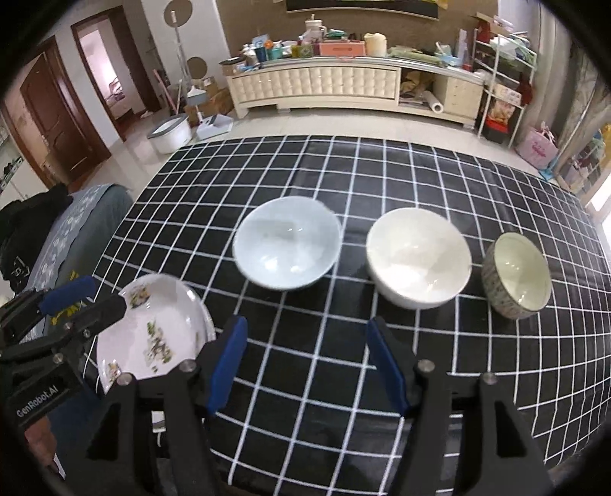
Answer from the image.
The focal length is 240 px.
Find the pale blue bowl. Give the pixel, then the depth in m.
<286, 248>, 0.275 m
Do you have the white bowl in sight? Reply YES or NO.
YES
How far into the scene is the plates located at <153, 332>, counting from the camera?
roughly 0.228 m
